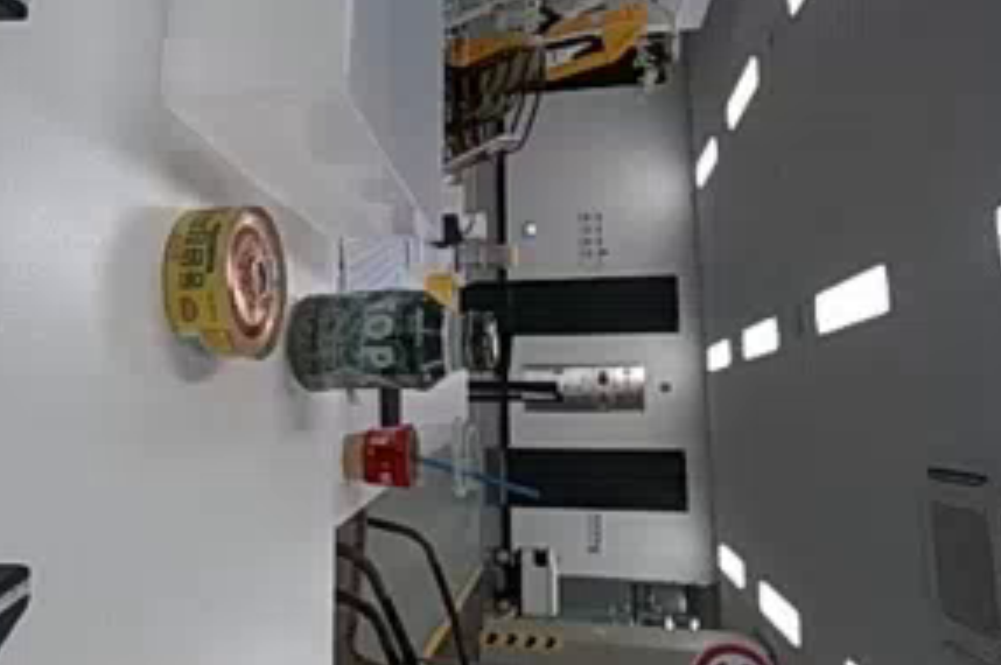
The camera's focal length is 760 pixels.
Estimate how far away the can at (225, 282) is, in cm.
35.2
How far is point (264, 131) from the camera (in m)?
0.371
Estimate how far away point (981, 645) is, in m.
3.360
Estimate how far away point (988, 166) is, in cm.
331.0
